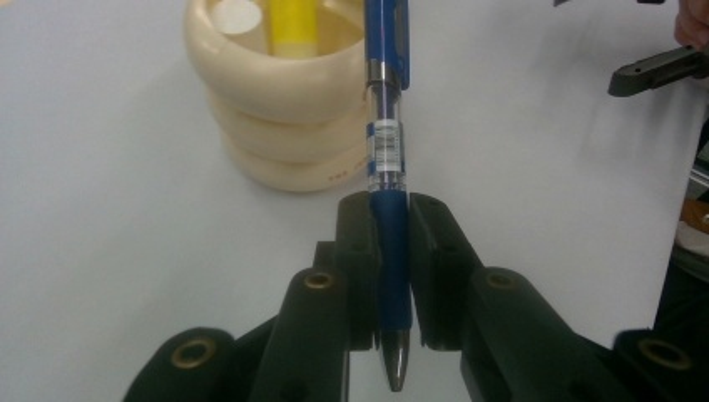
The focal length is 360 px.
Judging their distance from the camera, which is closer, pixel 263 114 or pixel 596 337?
pixel 263 114

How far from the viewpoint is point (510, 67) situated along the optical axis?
0.303 m

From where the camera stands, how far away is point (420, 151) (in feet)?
0.832

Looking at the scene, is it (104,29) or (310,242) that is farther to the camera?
(104,29)

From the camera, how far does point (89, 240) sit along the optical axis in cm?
20.3

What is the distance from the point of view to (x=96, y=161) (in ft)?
0.740

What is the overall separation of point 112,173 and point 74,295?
75 mm

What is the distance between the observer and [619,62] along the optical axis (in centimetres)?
32.0

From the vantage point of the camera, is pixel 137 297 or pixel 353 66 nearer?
pixel 353 66

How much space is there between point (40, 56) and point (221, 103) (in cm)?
19.4

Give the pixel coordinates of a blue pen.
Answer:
(390, 210)

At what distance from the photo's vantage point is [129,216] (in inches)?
8.31

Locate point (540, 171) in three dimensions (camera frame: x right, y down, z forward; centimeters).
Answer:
(13.1, -2.1, 25.6)

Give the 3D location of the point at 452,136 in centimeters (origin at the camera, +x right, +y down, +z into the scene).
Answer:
(7.0, -4.7, 26.2)

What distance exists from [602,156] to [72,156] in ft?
1.193

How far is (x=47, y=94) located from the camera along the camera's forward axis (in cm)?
24.5

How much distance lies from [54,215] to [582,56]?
0.415 m

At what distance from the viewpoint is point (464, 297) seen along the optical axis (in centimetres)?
7.6
